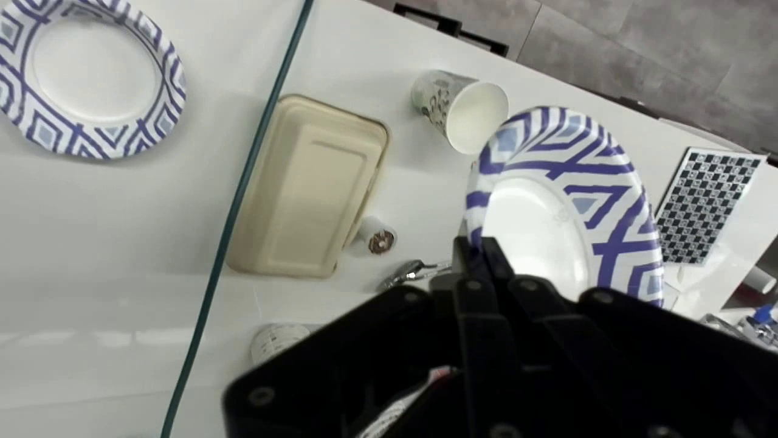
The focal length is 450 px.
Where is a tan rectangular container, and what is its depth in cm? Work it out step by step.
Pixel: (313, 191)
Opposite edges: (279, 276), (338, 108)
Span in pixels = sqrt((338 - 279)**2 + (276 - 108)**2) = 178 px
Actual span ~ 21.7 cm
Distance = focal length * actual span / span in pixels = 450 * 21.7 / 178 = 54.9 cm
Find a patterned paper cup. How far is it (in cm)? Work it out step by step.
Pixel: (456, 109)
Opposite edges: (437, 128), (477, 79)
Span in pixels = sqrt((477 - 437)**2 + (128 - 79)**2) = 63 px
Actual span ~ 7.0 cm
Distance = focal length * actual span / span in pixels = 450 * 7.0 / 63 = 50.0 cm
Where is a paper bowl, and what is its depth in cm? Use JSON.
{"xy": [571, 207], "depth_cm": 23.5}
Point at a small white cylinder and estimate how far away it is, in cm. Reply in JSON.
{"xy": [370, 230], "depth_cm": 63.2}
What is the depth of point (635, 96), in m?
2.062
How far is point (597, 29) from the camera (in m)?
1.761
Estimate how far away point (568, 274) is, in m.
0.236
